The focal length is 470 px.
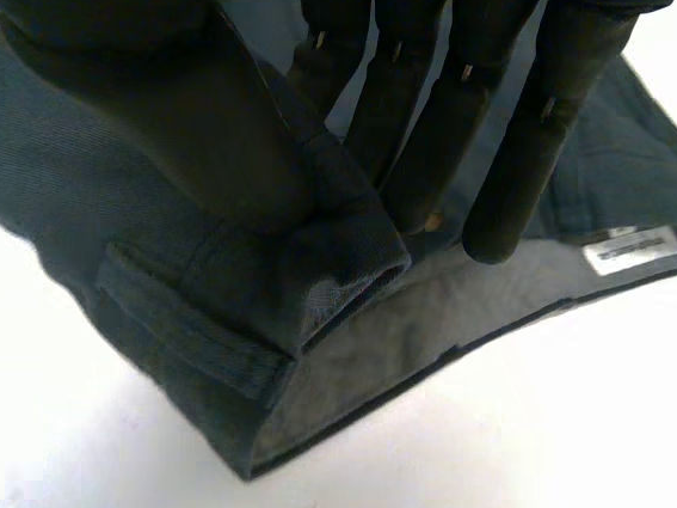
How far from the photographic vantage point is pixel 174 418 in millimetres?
147

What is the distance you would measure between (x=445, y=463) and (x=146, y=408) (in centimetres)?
10.3

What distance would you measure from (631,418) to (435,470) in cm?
9.6

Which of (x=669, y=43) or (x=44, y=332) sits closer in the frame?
(x=44, y=332)

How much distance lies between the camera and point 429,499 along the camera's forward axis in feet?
0.53

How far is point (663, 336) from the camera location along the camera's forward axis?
22.3cm

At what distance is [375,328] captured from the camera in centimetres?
18.6

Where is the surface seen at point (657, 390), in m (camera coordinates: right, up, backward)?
(0.143, -0.061, -0.208)

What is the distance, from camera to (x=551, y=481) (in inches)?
6.92

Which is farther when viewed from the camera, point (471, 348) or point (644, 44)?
point (644, 44)

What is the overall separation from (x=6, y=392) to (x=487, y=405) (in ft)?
0.53

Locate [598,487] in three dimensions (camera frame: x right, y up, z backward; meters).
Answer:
(0.101, -0.090, -0.180)

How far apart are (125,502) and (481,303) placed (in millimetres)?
149

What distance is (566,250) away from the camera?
0.764 ft

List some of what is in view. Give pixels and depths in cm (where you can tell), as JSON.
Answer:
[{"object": "folded waistband", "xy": [326, 264]}, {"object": "white label", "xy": [632, 250], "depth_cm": 24.3}]

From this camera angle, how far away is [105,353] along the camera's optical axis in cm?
14.9

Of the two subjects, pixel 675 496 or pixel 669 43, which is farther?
pixel 669 43

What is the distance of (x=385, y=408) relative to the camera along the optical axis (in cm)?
17.0
